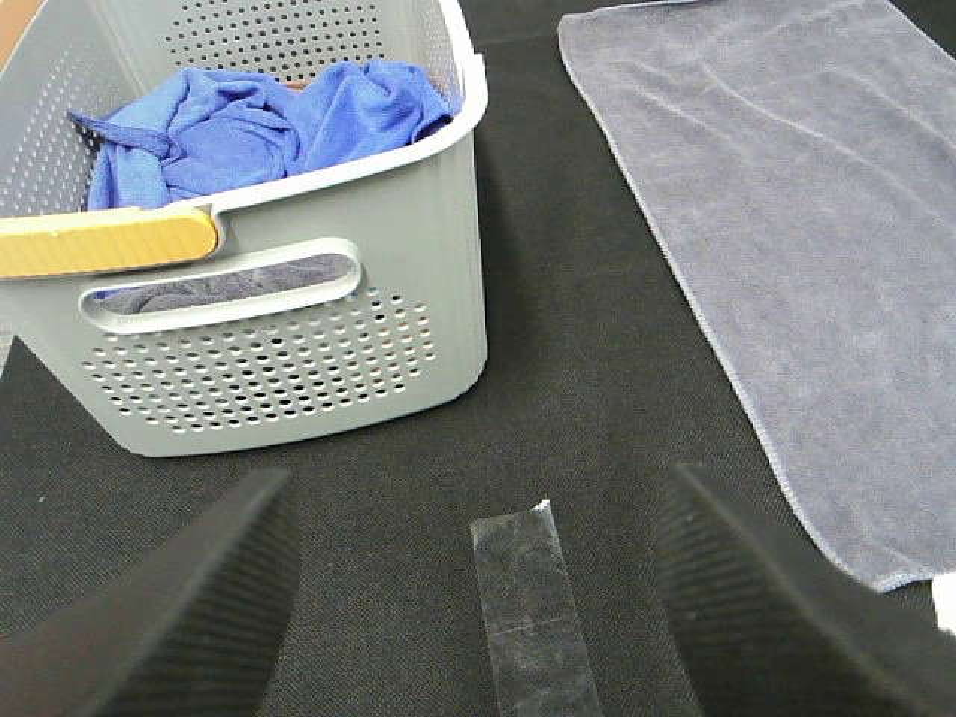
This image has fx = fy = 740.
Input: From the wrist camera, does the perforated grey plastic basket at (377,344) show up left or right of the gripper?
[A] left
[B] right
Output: [A] left
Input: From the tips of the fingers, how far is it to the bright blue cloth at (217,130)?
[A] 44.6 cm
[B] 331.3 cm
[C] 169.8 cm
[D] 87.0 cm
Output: [A] 44.6 cm
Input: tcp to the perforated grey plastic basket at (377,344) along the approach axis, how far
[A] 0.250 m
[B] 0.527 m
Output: [A] 0.250 m
